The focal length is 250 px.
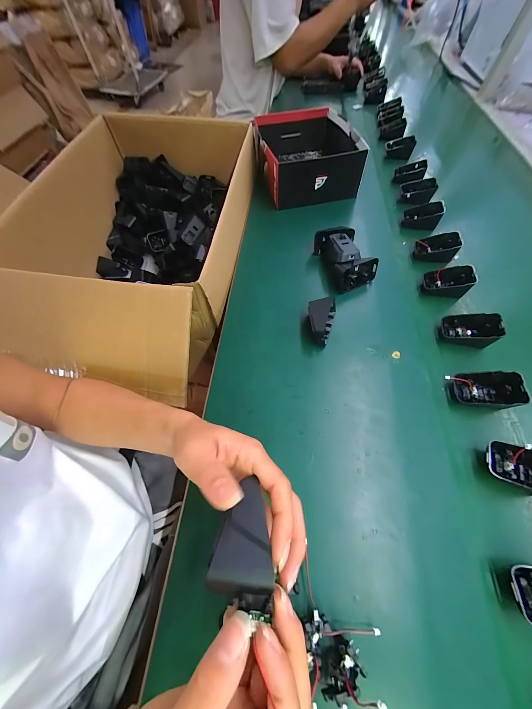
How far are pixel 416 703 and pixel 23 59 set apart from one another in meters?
2.96

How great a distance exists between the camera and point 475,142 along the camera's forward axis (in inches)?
42.33

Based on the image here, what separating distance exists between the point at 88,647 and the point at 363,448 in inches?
13.63

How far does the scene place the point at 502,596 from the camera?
234mm

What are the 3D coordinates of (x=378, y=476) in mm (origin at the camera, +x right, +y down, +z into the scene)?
(127, 138, 281)

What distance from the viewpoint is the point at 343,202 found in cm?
56.0

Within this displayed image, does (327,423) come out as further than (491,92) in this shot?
No

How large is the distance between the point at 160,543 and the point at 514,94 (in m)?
1.56

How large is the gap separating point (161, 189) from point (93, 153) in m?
0.18

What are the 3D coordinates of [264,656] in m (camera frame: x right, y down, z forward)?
(-0.001, 0.152, 0.125)

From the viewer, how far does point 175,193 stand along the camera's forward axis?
62.9 cm

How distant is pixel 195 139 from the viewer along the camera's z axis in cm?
63.2

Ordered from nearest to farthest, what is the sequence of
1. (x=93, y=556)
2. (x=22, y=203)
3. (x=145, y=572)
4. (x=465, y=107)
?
(x=93, y=556) < (x=145, y=572) < (x=22, y=203) < (x=465, y=107)

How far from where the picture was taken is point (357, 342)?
37.2 centimetres

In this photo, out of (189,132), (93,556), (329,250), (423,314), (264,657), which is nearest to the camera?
(264,657)

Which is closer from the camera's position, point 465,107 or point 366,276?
point 366,276

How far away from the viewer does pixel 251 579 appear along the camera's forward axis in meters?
0.15

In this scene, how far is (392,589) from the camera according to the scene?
0.24m

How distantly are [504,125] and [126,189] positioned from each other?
124.6cm

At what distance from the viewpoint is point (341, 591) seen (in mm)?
233

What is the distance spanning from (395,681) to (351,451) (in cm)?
18.2

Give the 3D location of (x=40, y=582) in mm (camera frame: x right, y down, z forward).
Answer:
(-214, 217, 237)

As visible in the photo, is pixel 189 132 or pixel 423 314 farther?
pixel 189 132
